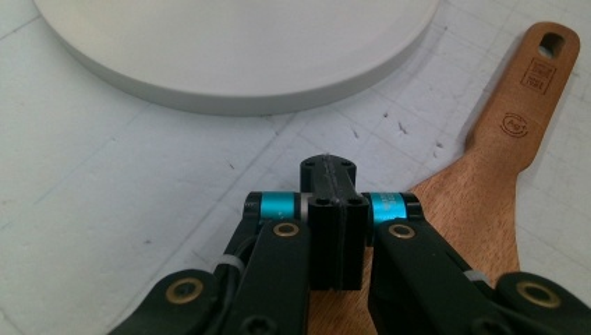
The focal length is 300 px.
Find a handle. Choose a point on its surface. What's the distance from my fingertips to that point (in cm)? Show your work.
Where the fingertips would meet: pixel (321, 187), depth ≈ 11.4 cm
Handle: pixel (505, 136), depth ≈ 12.5 cm
Ahead = object depth − fingertip depth = 12.5 − 11.4 = 1.1 cm
Right of the fingertips ≈ 7.8 cm
Down from the fingertips ≈ -2.1 cm
Total distance = √(ahead² + right² + down²) = √(1.1² + 7.8² + (-2.1)²) = 8.2 cm
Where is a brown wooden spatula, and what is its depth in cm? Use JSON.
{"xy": [466, 196], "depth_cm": 11.4}
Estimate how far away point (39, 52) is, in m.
0.13
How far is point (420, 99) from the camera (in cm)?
13.5
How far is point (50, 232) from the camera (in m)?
0.10
